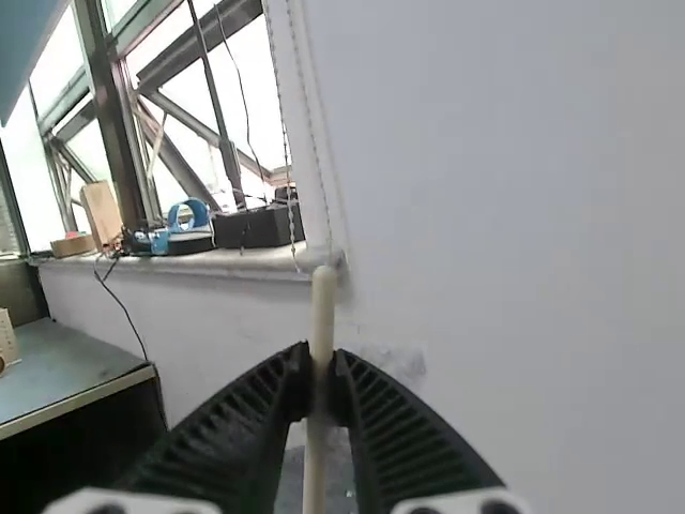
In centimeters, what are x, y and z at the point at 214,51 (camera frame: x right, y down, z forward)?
(-27.9, -40.9, 96.4)

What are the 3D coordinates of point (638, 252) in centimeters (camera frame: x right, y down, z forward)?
(18.8, -0.4, 32.1)

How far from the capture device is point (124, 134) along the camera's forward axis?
1385mm

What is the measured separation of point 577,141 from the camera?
13.19 inches

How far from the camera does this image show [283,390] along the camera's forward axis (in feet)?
0.34

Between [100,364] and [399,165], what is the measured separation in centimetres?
100.1

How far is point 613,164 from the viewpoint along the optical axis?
322mm

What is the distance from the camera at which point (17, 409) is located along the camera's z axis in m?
0.96

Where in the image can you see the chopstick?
(321, 310)

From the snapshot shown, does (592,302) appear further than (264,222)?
No

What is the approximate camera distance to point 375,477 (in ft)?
0.27

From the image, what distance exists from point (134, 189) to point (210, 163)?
0.30m

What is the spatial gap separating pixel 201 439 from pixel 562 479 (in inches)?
15.49

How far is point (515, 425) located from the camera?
416 millimetres

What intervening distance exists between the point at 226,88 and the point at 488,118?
708mm

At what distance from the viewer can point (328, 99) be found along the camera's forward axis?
0.49m

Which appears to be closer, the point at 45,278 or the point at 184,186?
the point at 184,186
